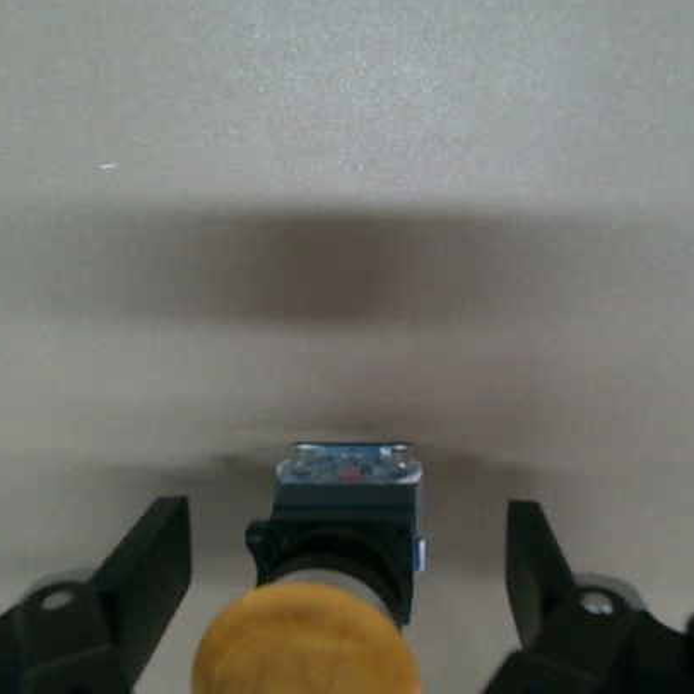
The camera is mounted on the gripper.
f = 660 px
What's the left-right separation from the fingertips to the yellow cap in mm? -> 6 left
